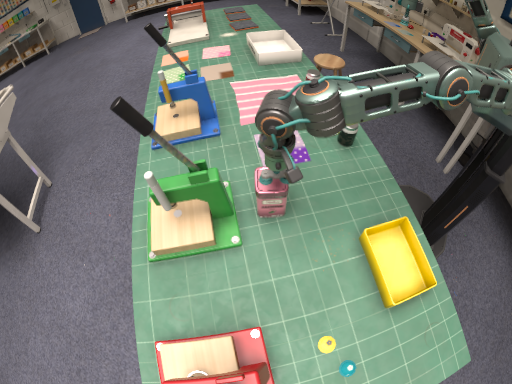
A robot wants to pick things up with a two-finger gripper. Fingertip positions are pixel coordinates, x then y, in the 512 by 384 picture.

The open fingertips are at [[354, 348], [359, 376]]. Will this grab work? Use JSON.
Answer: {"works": false, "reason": "slips"}

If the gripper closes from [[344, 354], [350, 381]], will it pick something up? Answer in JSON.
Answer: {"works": true}

